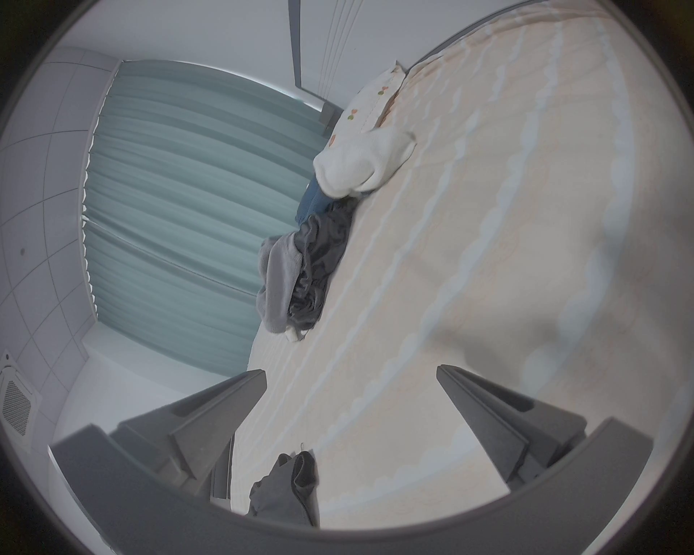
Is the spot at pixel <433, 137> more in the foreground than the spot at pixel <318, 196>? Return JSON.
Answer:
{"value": true}
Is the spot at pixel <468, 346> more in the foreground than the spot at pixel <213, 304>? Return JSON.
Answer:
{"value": true}
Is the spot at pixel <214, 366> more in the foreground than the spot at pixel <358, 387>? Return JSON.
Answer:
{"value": false}
